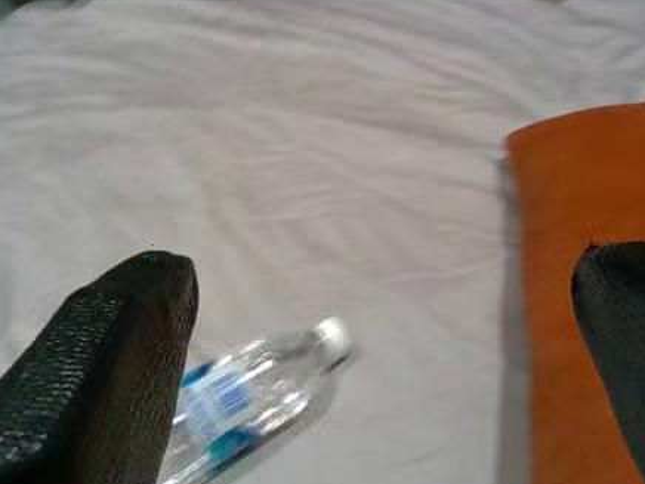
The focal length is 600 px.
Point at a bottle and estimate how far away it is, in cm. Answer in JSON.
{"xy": [240, 398], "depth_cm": 34.1}
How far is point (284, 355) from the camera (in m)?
0.381
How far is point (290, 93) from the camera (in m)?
0.672
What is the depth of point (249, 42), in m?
0.783
